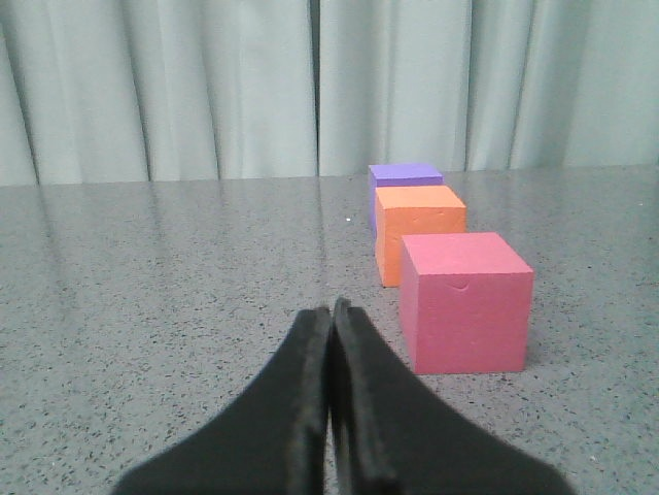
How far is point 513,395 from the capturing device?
10.18 inches

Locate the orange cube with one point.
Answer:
(417, 230)

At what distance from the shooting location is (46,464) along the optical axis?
22.4cm

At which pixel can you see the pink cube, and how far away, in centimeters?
(465,301), 26.2 centimeters

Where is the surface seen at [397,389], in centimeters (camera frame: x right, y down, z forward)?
(1.1, 2.6, 8.1)

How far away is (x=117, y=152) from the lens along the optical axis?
701 millimetres

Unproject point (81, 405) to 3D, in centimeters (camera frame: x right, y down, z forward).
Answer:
(-12.7, 9.3, 26.1)

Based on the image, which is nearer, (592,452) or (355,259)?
(592,452)

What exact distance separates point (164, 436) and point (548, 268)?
306 mm

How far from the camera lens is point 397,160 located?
0.72 m

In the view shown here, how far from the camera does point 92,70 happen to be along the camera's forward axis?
659mm

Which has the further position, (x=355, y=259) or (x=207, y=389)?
(x=355, y=259)

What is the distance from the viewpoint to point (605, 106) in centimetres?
71.8

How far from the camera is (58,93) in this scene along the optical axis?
67.6cm

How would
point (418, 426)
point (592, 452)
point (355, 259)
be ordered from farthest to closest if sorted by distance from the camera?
point (355, 259)
point (592, 452)
point (418, 426)

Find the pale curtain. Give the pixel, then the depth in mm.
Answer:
(206, 84), 683 mm

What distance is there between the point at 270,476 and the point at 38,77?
0.75 m

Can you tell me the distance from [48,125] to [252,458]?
0.75 m

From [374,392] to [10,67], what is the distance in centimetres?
75.4

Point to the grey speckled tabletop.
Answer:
(153,310)

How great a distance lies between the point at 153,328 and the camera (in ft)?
1.09

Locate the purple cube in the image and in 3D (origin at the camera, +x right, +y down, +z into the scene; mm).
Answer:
(404, 177), at (66, -42, 454)
